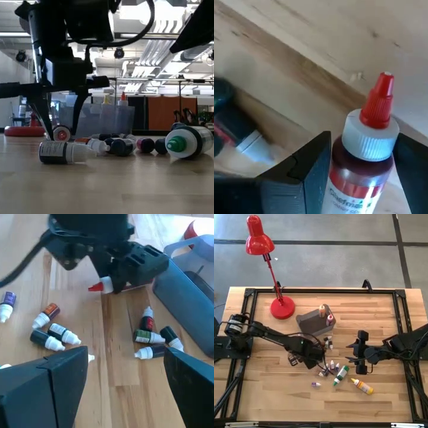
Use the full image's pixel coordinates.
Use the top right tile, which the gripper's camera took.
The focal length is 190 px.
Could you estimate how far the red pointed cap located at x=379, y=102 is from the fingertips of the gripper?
~3.2 cm

